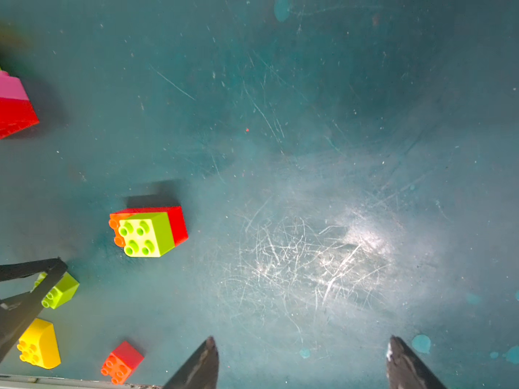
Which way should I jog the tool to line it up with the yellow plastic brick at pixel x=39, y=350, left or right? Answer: left
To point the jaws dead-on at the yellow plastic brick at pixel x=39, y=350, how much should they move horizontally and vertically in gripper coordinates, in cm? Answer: 33.5 to the left and 20.2 down
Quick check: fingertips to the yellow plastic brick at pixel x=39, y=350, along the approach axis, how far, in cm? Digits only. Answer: 14.8
